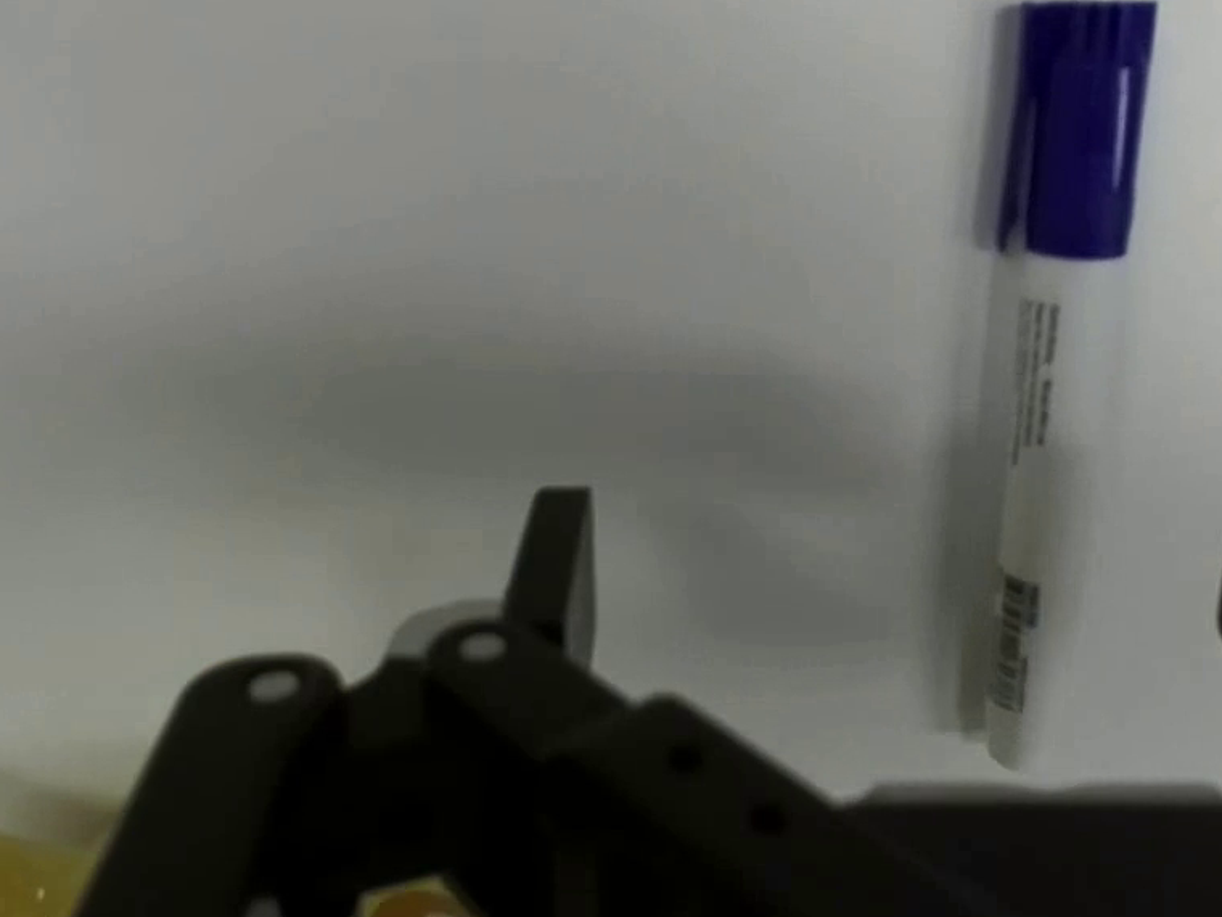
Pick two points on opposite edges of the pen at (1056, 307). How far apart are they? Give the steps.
Actual size ≈ 13.3 cm
Endpoints: (1008, 766), (1089, 2)
Size in the image = √((1089 - 1008)² + (766 - 2)²) = 768 px
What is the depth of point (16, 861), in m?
0.18
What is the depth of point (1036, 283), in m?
0.18
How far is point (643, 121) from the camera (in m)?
0.17
